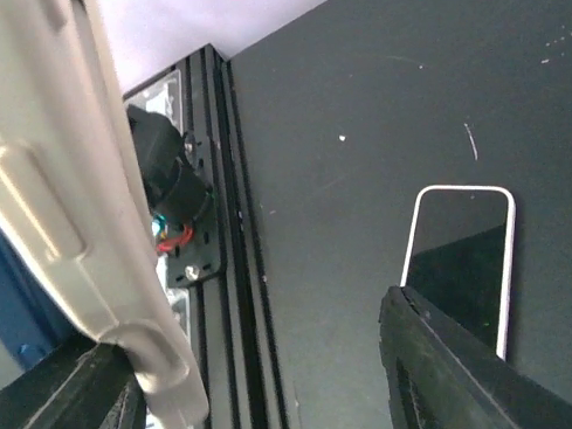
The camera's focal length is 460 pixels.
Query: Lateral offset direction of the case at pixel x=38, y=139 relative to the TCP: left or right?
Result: left
